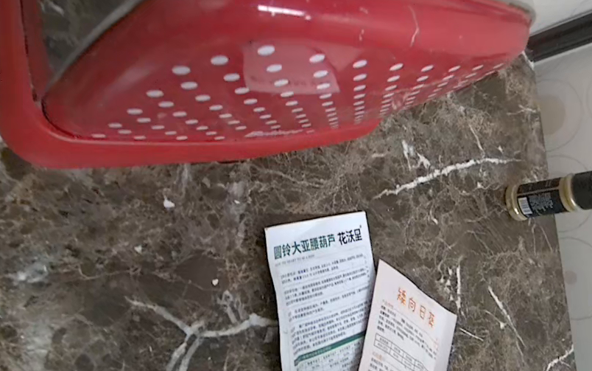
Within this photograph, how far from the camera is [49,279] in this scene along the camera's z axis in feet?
0.899

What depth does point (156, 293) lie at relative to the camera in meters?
0.308

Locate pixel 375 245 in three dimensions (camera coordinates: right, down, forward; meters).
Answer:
(0.069, 0.047, 0.428)

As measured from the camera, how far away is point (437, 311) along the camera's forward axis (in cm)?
46.1

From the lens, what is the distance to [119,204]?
300 millimetres

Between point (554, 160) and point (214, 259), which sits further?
point (554, 160)

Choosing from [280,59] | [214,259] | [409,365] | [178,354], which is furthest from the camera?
[409,365]

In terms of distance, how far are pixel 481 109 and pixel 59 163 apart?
46.6 cm

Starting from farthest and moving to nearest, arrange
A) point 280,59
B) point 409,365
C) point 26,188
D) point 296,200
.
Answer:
1. point 409,365
2. point 296,200
3. point 26,188
4. point 280,59

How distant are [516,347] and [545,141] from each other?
0.324 metres

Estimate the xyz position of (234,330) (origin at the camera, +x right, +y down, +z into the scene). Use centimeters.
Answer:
(-3.9, 8.6, 33.6)

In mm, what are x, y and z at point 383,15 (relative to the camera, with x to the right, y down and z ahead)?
(33, -60, 178)

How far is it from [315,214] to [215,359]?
123 mm

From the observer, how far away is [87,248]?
0.941 ft

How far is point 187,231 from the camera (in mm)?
324

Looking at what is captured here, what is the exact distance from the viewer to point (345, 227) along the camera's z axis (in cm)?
40.7

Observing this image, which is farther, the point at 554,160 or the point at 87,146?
the point at 554,160

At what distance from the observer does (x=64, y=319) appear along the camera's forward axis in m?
0.276

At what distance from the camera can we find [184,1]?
5.99 inches

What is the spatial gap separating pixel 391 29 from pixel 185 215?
191 mm

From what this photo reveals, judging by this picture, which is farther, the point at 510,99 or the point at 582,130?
the point at 582,130

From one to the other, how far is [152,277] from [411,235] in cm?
24.5

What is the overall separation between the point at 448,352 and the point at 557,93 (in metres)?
0.453
